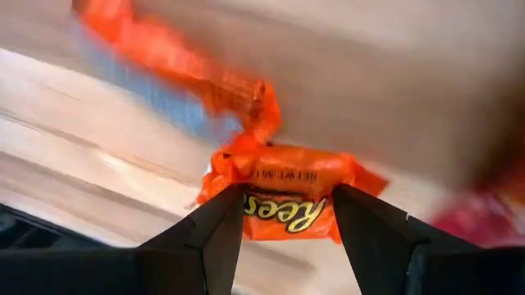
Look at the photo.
the orange pack seen at 292,174 depth value (m): 0.10
fingertip line-up move for the orange pack seen at 292,174 (m; positive means right and up): (0.00, 0.01)
